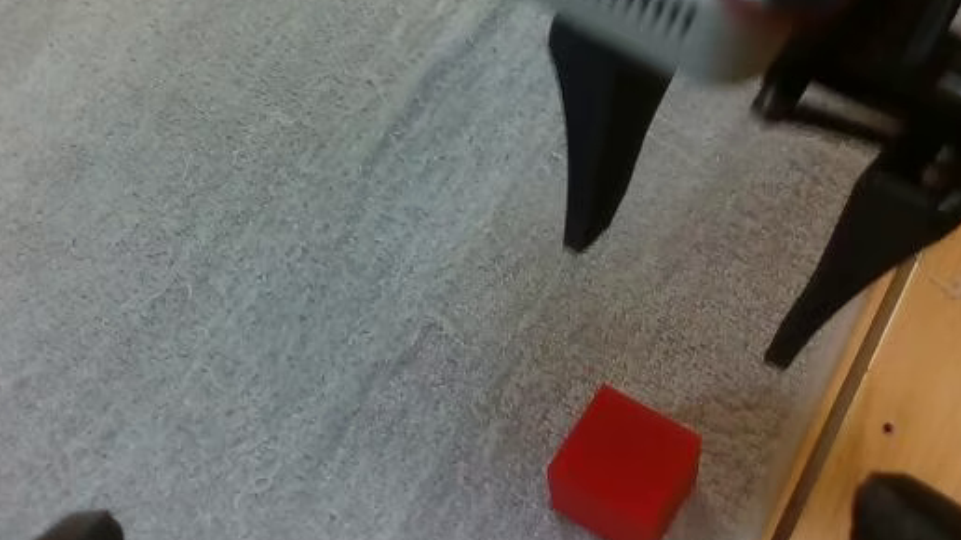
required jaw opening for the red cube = 4.2 centimeters
